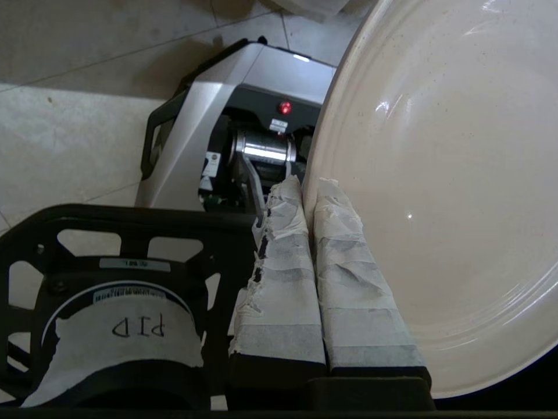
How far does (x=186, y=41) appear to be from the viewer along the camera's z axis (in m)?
1.003

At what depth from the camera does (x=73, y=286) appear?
23.3 cm

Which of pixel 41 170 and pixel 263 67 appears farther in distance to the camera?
pixel 41 170

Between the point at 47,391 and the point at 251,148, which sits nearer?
the point at 47,391

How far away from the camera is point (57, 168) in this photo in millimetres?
1025

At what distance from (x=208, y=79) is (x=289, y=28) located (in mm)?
383

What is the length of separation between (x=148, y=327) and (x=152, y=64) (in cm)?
93.8

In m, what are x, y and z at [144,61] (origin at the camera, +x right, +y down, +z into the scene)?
(-0.354, -0.387, 0.990)

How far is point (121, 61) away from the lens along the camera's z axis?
0.973 meters

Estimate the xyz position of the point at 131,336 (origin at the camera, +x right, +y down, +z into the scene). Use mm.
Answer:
(-82, 71, 208)

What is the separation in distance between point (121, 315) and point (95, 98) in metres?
0.938

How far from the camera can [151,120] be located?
848 millimetres

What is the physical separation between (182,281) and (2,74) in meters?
0.951

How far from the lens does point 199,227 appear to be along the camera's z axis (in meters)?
0.276

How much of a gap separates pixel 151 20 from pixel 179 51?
0.320 ft

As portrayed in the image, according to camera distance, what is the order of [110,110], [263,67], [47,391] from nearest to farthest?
[47,391]
[263,67]
[110,110]

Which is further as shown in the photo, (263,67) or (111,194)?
(111,194)

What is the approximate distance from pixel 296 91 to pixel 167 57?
378 millimetres

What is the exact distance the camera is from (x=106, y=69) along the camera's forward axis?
0.969 m

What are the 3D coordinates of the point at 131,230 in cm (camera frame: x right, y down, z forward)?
(-10.1, 1.4, 25.7)

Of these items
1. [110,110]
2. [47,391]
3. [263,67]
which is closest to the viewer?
[47,391]

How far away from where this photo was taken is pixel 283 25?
1.066m

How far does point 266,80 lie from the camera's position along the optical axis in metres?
0.856
